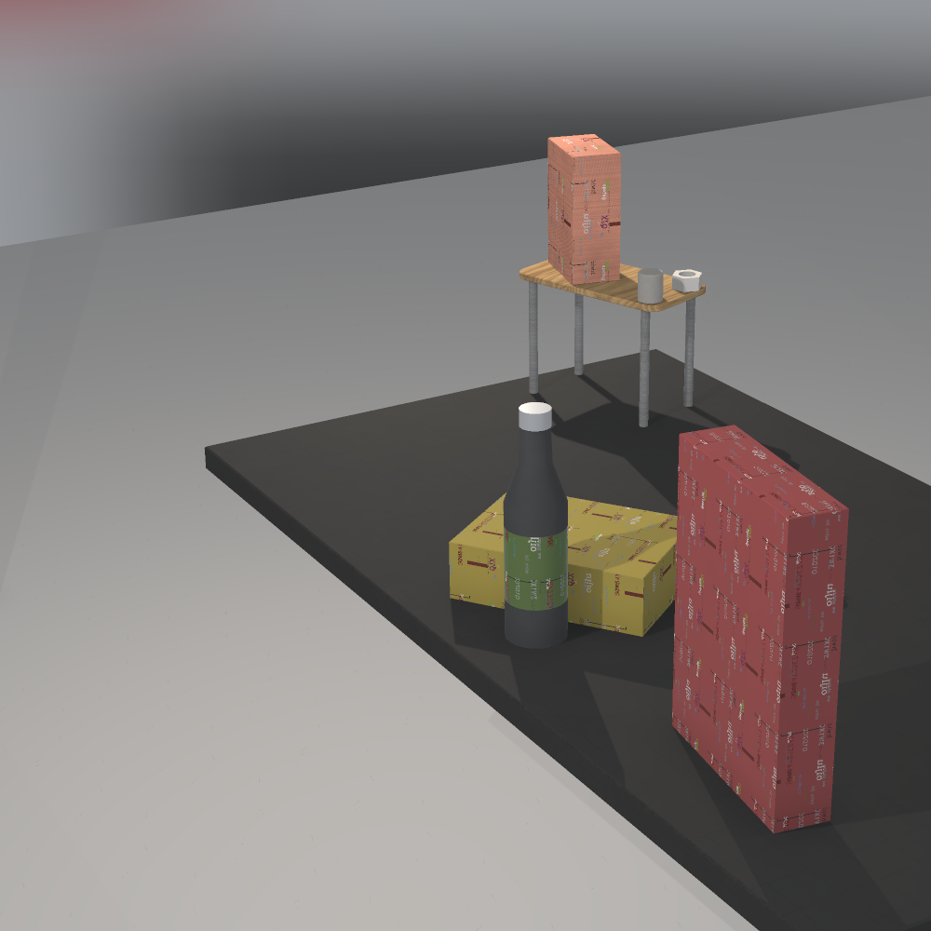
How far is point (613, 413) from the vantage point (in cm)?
250.5

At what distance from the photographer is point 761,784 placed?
5.443ft

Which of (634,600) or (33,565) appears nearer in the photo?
(634,600)

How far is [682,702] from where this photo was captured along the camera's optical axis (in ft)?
5.846

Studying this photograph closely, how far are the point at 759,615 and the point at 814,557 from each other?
0.077 m

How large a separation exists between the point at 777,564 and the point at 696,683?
21.1 cm

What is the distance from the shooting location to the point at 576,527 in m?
2.051

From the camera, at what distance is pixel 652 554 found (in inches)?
78.38

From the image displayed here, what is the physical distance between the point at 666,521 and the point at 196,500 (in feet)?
8.149

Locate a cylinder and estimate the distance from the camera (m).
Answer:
(650, 286), 2.389 m

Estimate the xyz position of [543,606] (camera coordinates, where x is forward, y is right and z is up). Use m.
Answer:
(1.933, 0.072, -0.132)

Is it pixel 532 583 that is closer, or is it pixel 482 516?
pixel 532 583

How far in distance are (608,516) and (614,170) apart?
0.532 metres

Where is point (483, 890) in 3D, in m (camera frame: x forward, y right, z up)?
(3.070, 0.027, -0.630)

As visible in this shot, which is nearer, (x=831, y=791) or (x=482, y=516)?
(x=831, y=791)

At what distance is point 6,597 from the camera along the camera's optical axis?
4005mm

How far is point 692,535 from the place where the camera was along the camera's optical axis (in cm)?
171.2

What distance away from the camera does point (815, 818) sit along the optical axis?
166.1cm
